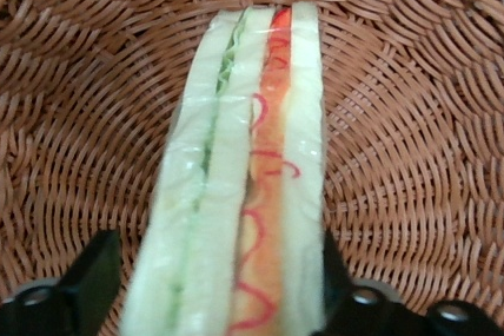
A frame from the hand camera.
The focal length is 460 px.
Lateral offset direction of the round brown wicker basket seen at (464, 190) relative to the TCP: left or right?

right

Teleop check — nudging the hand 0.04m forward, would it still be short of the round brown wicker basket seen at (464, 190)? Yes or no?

yes

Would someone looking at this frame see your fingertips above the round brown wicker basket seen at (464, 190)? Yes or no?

no

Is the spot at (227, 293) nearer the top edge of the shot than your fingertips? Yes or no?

no

